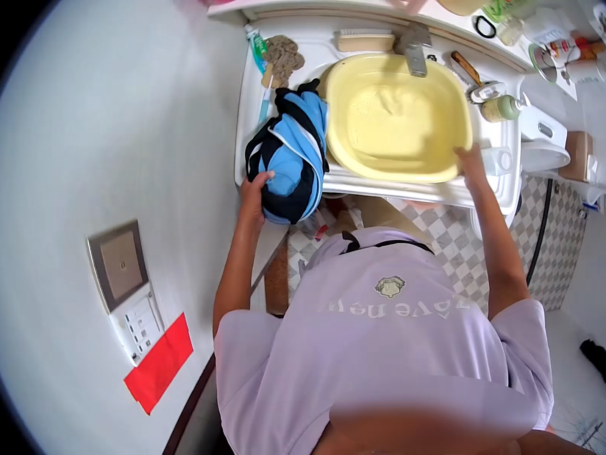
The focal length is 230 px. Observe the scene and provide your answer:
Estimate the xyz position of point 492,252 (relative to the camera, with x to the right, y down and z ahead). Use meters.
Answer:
(0.355, 0.045, 0.332)

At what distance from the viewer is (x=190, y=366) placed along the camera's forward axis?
336 mm

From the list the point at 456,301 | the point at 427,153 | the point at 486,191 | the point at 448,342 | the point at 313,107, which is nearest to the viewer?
the point at 448,342

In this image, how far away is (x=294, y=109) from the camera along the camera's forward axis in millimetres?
452

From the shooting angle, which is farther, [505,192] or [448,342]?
[505,192]

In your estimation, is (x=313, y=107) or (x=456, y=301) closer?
(x=456, y=301)

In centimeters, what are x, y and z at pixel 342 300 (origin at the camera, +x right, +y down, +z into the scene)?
(4.6, 8.7, 26.7)

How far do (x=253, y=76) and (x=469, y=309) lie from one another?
65.4 centimetres

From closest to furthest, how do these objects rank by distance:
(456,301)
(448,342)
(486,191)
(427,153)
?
1. (448,342)
2. (456,301)
3. (486,191)
4. (427,153)

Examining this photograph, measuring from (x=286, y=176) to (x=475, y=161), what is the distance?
40.8cm

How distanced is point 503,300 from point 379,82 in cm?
60.5

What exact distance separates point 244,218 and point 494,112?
2.231 ft

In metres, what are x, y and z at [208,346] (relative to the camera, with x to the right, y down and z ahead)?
(-0.198, 0.235, 0.400)

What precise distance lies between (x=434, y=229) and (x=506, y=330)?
51.91 inches

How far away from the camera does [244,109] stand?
0.53 meters

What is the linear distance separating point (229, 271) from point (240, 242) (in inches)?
2.31

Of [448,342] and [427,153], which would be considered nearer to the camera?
[448,342]

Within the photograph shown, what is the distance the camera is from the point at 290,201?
1.427 feet

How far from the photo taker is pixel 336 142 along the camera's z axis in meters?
0.49

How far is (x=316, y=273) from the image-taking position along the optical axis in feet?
1.14

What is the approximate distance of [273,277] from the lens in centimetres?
155.1

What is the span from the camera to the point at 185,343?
0.34m

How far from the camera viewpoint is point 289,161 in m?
0.45
